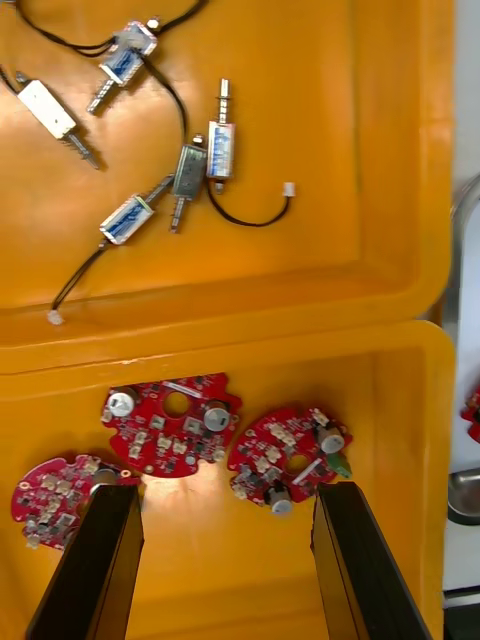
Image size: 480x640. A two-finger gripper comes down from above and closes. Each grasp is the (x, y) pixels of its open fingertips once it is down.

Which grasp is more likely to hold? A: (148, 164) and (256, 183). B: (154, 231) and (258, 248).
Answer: A

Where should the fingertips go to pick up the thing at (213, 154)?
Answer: [[163, 149], [248, 175]]

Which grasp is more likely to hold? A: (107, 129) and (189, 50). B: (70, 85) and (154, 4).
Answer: B

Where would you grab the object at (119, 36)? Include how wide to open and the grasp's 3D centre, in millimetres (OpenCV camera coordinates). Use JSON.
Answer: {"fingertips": [[76, 1], [154, 118]], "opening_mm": 69, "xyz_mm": [-63, -137, 215]}

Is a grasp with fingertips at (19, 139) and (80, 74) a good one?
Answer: Yes

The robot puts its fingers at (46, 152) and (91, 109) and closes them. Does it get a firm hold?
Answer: Yes

